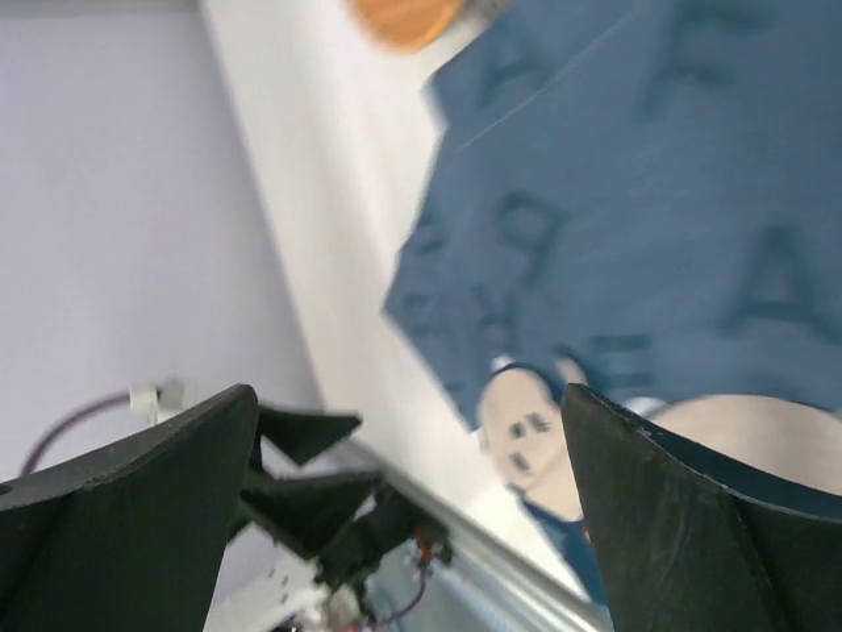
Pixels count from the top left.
Query: Camera distance of the round orange-brown woven plate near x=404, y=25? I need it in cm. Format: JSON
Result: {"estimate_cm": 36.5}
Query: Tell me the sideways offset of the round orange-brown woven plate relative to the end effector. I need it in cm. Format: JSON Count left as positive.
Result: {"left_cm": 0.7}
